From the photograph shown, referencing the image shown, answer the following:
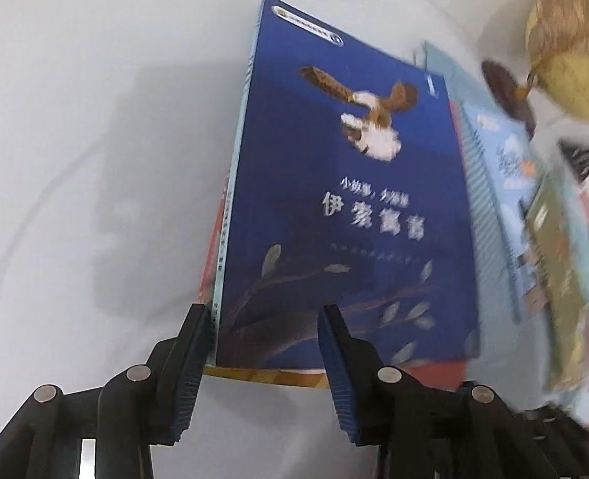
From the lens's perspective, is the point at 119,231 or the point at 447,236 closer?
the point at 119,231

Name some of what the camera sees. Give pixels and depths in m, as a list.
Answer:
- white table [30, 143]: 0.106 m
- dark blue book [349, 206]: 0.152 m

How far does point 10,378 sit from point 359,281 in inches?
6.40

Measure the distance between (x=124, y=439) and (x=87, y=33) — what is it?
195mm

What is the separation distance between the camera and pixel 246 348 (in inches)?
4.65

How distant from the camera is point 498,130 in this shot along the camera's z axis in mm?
285

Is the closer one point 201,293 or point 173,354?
point 173,354

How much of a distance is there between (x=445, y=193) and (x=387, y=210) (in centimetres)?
5.6

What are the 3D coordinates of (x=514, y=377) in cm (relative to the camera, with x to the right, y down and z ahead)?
(20.8, 12.7, 22.8)

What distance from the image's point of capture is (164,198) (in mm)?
132

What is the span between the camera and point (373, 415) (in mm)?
68

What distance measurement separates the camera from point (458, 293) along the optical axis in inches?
6.94

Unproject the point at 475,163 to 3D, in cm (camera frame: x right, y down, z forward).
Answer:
(16.0, -6.4, 24.4)

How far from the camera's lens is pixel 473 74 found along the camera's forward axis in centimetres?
33.2

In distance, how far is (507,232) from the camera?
0.24 meters

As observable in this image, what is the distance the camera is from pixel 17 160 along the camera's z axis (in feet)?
0.34

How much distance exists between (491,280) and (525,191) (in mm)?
135

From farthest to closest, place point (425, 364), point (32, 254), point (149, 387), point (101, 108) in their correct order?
point (425, 364) > point (101, 108) > point (32, 254) > point (149, 387)
